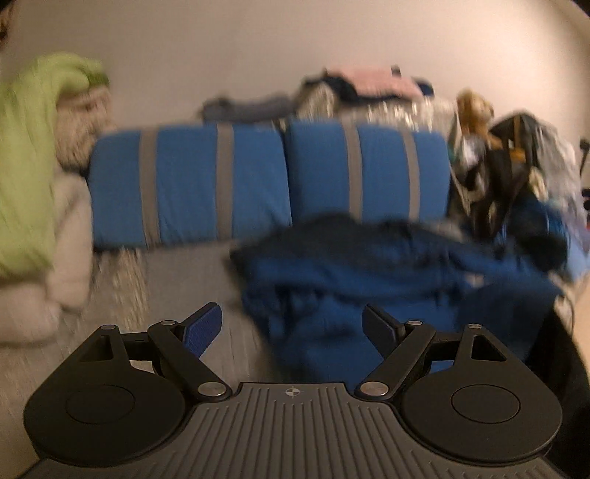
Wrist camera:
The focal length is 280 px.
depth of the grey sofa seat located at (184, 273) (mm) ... 579
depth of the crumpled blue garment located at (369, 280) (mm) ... 525
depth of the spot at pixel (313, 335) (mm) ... 407
